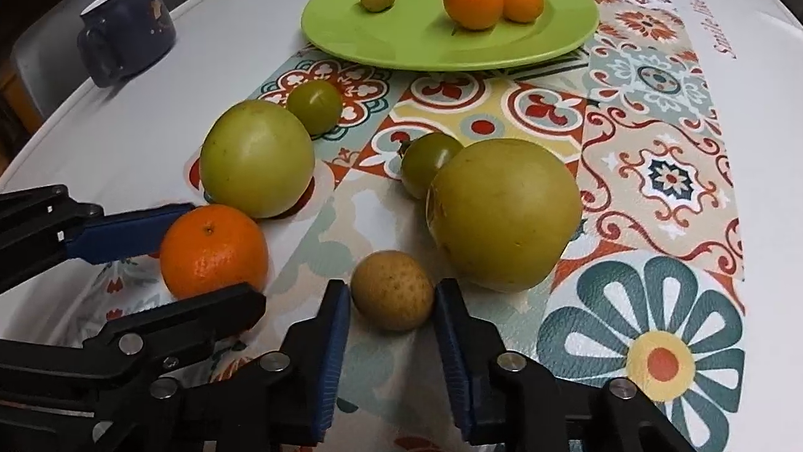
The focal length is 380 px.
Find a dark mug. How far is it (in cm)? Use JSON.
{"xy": [131, 29], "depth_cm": 26.4}
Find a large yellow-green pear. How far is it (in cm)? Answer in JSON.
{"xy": [503, 214], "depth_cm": 9.7}
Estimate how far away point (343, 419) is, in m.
0.104
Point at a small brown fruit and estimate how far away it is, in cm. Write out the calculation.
Position in the image: (392, 288)
Edges: (366, 257), (418, 327)
Size in the image = √((418 − 366)² + (327 − 257)²) = 87 px
Real size ≈ 2.7 cm
Distance from the camera = focal length × real size / size in the image = 380 × 2.7 / 87 = 11.8 cm
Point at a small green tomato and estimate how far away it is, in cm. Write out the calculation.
Position in the image: (429, 159)
Edges: (404, 186), (441, 132)
Size in the image = √((441 − 404)² + (186 − 132)²) = 65 px
Real size ≈ 2.5 cm
Distance from the camera = focal length × real size / size in the image = 380 × 2.5 / 65 = 14.6 cm
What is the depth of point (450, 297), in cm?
10.7
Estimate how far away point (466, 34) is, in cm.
23.1
